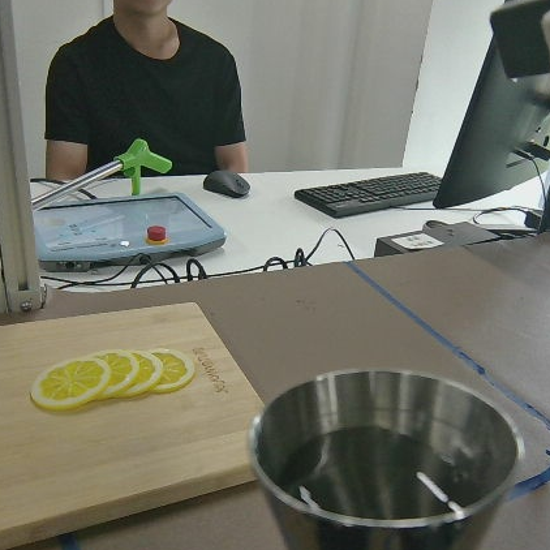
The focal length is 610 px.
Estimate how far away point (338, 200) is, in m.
1.294
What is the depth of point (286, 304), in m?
0.678
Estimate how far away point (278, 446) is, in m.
0.145
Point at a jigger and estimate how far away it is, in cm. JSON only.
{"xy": [383, 467], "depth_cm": 15.7}
